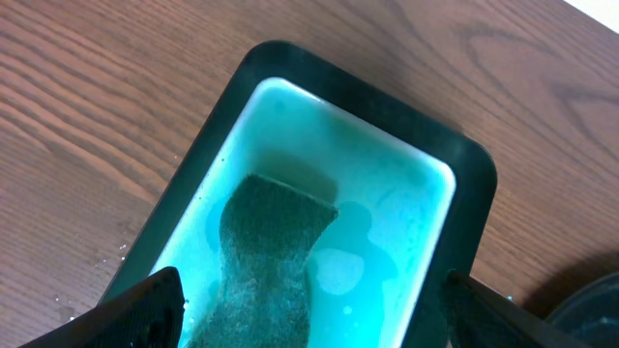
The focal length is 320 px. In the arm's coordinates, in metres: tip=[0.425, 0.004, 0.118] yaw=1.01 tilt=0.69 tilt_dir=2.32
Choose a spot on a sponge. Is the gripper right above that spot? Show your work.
Sponge: pixel (276, 220)
Going straight down, the gripper lands at: (277, 263)
Error right in the picture ≈ -0.001 m
Error up in the picture ≈ 0.024 m
Picture right, in the arm's axes = (cos(yaw), sin(yaw)) = (cos(1.01), sin(1.01)) = (0.532, 0.847)
Picture up, in the arm's axes = (-sin(yaw), cos(yaw)) = (-0.847, 0.532)
Move = error right × picture right + error up × picture up = -0.001 × (0.532, 0.847) + 0.024 × (-0.847, 0.532) = (-0.021, 0.012) m
New position = tip + move = (0.425, 0.004) + (-0.021, 0.012) = (0.404, 0.016) m
Length of the move = √((-0.021)² + 0.012²) = 0.024 m
Lined up (within 0.02 m)? 0.024 ≥ 0.02, so no
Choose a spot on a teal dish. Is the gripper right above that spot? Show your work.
Teal dish: pixel (304, 127)
Going straight down, the gripper lands at: (277, 263)
Error right in the picture ≈ 0.020 m
Error up in the picture ≈ 0.094 m
Picture right, in the arm's axes = (cos(yaw), sin(yaw)) = (cos(1.01), sin(1.01)) = (0.532, 0.847)
Picture up, in the arm's axes = (-sin(yaw), cos(yaw)) = (-0.847, 0.532)
Move = error right × picture right + error up × picture up = 0.020 × (0.532, 0.847) + 0.094 × (-0.847, 0.532) = (-0.069, 0.067) m
New position = tip + move = (0.425, 0.004) + (-0.069, 0.067) = (0.356, 0.071) m
Length of the move = √((-0.069)² + 0.067²) = 0.096 m
Lined up (within 0.02 m)? 0.096 ≥ 0.02, so no
